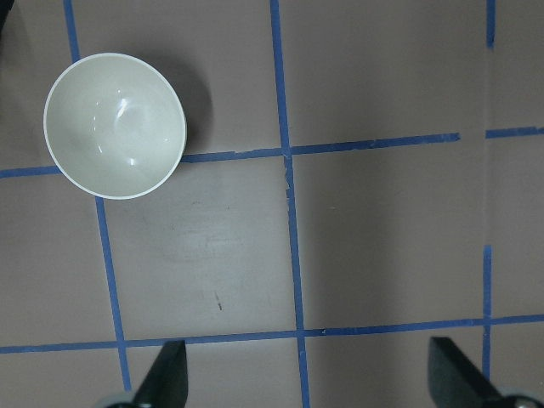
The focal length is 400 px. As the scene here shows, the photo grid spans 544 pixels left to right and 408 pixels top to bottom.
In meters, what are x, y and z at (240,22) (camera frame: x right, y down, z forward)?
(-0.043, -0.205, 0.451)

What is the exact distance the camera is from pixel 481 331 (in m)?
0.535

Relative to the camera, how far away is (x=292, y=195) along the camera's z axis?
498 millimetres

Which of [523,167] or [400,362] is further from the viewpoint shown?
[400,362]

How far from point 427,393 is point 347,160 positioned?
355 millimetres

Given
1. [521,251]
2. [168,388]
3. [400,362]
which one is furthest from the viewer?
[400,362]

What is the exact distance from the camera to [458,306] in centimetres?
52.7

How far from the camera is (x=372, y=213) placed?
0.500 m

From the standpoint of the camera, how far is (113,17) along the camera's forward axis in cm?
45.8

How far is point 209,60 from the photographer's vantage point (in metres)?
0.464

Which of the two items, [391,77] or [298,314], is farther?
[298,314]

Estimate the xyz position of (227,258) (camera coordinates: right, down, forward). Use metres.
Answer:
(-0.068, 0.073, 0.520)

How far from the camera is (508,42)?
0.444 m

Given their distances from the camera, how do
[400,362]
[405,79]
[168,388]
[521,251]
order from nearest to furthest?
[168,388]
[405,79]
[521,251]
[400,362]

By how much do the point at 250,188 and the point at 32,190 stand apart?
28.1 cm

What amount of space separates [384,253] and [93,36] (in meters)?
0.441

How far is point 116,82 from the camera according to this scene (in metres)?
0.458

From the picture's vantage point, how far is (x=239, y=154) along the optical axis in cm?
48.9

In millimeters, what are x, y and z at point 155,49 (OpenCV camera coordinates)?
(-145, -180, 466)

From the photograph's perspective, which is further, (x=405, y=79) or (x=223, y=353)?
(x=223, y=353)

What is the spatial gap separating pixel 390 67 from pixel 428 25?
60 mm

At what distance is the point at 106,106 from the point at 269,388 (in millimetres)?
435

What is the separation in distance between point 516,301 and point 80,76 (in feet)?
1.971
